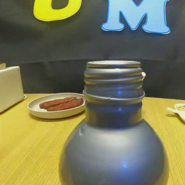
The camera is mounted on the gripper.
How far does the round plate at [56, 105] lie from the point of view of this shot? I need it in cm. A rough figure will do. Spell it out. fifty-five centimetres
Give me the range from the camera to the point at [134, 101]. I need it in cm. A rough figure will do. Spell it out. eight centimetres
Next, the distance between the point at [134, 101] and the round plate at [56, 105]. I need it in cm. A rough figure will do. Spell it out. forty-nine centimetres
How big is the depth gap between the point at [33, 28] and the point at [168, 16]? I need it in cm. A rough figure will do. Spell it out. eighteen centimetres
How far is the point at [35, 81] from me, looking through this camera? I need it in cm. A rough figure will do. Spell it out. ninety-one centimetres
